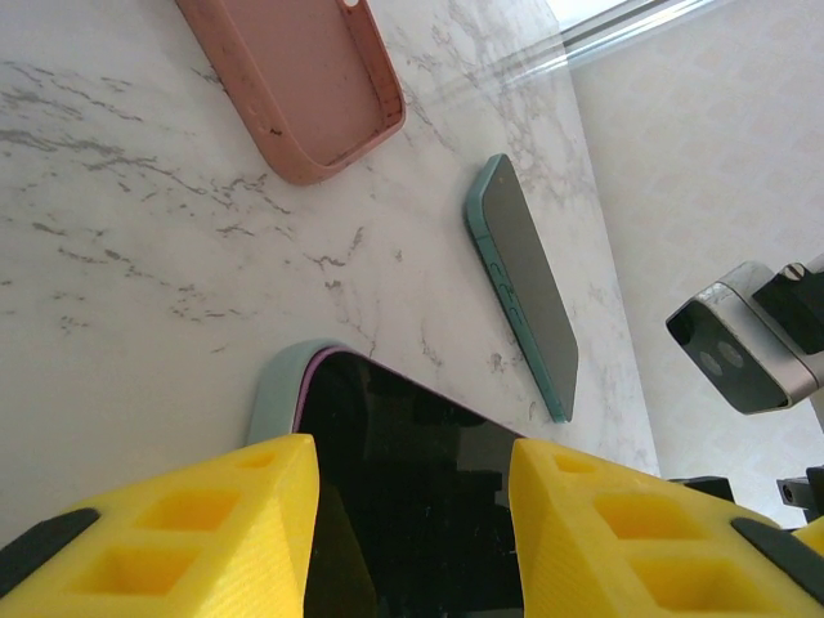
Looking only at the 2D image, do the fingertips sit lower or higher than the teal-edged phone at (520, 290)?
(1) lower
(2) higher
1
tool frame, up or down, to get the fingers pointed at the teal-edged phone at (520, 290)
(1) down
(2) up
1
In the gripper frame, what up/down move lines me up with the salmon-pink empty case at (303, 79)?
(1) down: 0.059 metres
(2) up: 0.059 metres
2
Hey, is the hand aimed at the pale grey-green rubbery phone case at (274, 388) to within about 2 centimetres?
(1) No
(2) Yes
1
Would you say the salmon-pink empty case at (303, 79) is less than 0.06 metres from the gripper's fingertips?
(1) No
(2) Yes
1
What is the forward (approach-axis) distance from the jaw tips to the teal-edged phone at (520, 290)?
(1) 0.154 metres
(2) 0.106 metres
1
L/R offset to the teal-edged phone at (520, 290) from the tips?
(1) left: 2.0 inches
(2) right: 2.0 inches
2
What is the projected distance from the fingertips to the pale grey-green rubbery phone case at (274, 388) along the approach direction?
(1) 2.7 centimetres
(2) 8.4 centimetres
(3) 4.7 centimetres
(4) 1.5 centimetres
4
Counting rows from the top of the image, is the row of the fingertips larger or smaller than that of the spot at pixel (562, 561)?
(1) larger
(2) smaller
2
